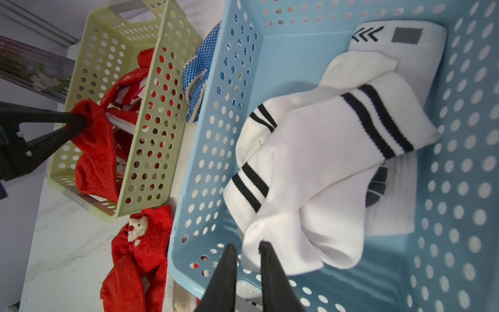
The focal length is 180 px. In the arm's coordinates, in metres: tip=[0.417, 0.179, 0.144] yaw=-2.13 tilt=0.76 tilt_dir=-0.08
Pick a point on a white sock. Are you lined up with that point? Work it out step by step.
White sock: at (296, 237)
Where the gripper would land, going straight down: (275, 229)
Offset right in the picture ≈ 0.017 m
Offset up in the picture ≈ -0.003 m
Picture right, in the arm's axes = (cos(yaw), sin(yaw)) = (cos(-2.13), sin(-2.13)) = (-0.531, -0.848)
Picture up, in the arm's axes = (-sin(yaw), cos(yaw)) = (0.848, -0.531)
Move = offset right × picture right + offset up × picture up = 0.017 × (-0.531, -0.848) + (-0.003) × (0.848, -0.531) = (-0.012, -0.013) m
New position = tip + move = (0.417, 0.179) + (-0.012, -0.013) = (0.405, 0.166) m
Distance to move = √((-0.012)² + (-0.013)²) = 0.018 m
Lined up (within 0.02 m)? 0.018 < 0.02, so yes
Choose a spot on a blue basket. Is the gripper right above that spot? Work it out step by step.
Blue basket: at (205, 151)
Where the gripper would land, going straight down: (275, 229)
Offset right in the picture ≈ -0.072 m
Offset up in the picture ≈ 0.067 m
Picture right, in the arm's axes = (cos(yaw), sin(yaw)) = (cos(-2.13), sin(-2.13)) = (-0.531, -0.848)
Picture up, in the arm's axes = (-sin(yaw), cos(yaw)) = (0.848, -0.531)
Move = offset right × picture right + offset up × picture up = -0.072 × (-0.531, -0.848) + 0.067 × (0.848, -0.531) = (0.095, 0.025) m
New position = tip + move = (0.417, 0.179) + (0.095, 0.025) = (0.512, 0.204) m
Distance to move = √(0.095² + 0.025²) = 0.098 m
Lined up (within 0.02 m)? 0.098 ≥ 0.02, so no
